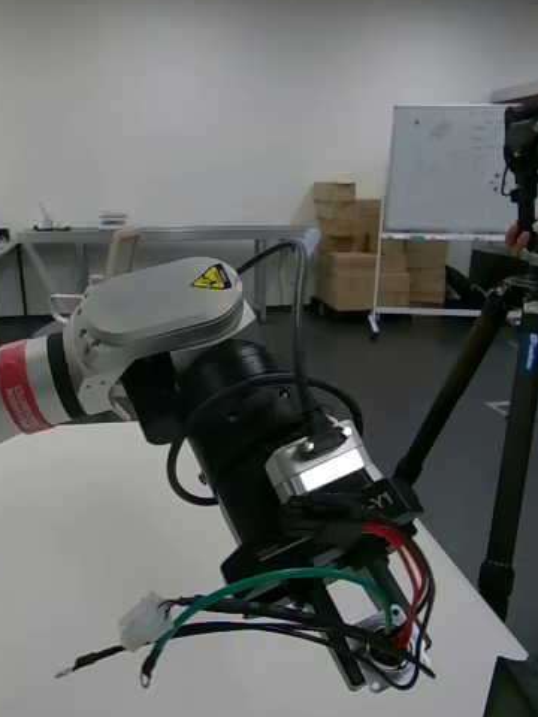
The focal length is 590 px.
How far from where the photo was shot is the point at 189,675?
0.54m

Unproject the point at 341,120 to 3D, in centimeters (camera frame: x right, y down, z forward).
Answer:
(56.0, -186.4, 472.4)

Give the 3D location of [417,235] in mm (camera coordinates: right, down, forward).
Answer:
(1077, -896, 4400)

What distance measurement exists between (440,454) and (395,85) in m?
3.30

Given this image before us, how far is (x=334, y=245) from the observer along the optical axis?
188.72 inches

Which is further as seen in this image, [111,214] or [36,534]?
[111,214]

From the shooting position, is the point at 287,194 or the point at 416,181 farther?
the point at 287,194

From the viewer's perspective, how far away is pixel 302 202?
4.80 metres

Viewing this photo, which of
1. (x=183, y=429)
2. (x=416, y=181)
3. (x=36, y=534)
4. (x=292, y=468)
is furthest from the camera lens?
(x=416, y=181)

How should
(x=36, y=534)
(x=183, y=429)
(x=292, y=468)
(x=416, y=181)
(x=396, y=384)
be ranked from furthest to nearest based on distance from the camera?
(x=416, y=181)
(x=396, y=384)
(x=36, y=534)
(x=183, y=429)
(x=292, y=468)

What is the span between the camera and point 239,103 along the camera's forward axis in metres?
4.54

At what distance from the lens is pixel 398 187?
430.4cm

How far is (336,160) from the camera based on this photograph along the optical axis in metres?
4.78

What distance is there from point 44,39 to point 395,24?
261.8 cm

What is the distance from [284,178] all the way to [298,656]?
14.750 feet

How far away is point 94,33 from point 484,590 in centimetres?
453.5

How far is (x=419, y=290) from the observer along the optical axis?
4.88 m

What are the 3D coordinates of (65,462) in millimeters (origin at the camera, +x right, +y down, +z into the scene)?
(-347, 177, 973)

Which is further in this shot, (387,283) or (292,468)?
(387,283)

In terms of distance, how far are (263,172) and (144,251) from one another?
1.12 metres

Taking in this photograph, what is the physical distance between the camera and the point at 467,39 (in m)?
4.79

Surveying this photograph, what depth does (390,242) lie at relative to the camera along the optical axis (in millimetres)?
4695

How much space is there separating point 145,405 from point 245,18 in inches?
187.23
